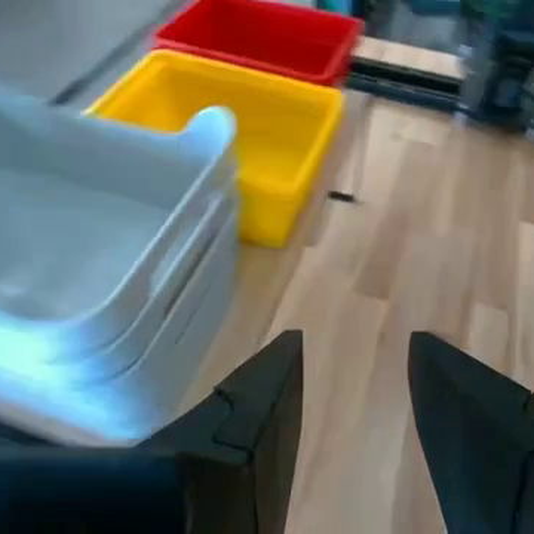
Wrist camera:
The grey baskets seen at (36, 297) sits 266 millimeters from the gripper's fingertips.
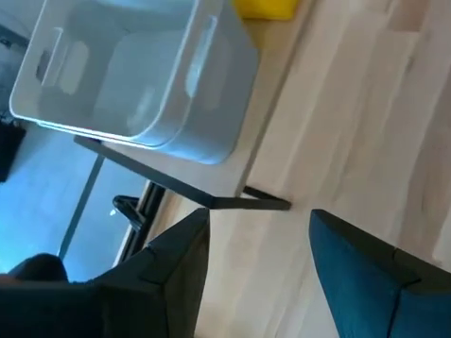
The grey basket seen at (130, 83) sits 290 millimeters from the gripper's fingertips.
